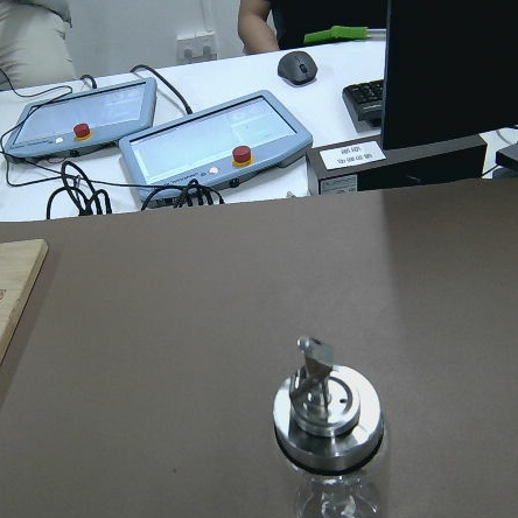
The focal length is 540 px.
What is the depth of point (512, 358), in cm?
43.8
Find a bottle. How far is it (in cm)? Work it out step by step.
Pixel: (330, 425)
Edges: (280, 448), (387, 448)
Span in pixels = 387 - 280 = 107 px
Actual span ~ 5.1 cm
Distance = focal length * actual span / span in pixels = 540 * 5.1 / 107 = 25.7 cm
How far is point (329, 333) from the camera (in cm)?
49.1
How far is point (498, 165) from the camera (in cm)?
72.9
